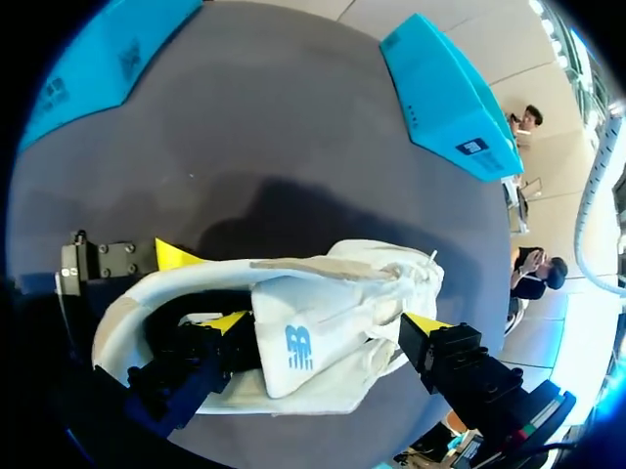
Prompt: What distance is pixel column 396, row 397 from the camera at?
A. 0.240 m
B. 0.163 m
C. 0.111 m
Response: A.

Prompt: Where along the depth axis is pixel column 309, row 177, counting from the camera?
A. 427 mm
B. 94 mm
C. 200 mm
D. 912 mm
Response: C.

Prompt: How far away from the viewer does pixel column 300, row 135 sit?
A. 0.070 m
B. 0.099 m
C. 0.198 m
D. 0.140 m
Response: C.

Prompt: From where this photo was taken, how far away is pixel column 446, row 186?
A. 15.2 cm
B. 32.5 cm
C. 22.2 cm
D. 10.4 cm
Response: B.

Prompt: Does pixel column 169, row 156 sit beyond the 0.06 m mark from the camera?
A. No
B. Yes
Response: B.

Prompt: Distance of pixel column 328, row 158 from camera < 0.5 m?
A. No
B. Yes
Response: B.

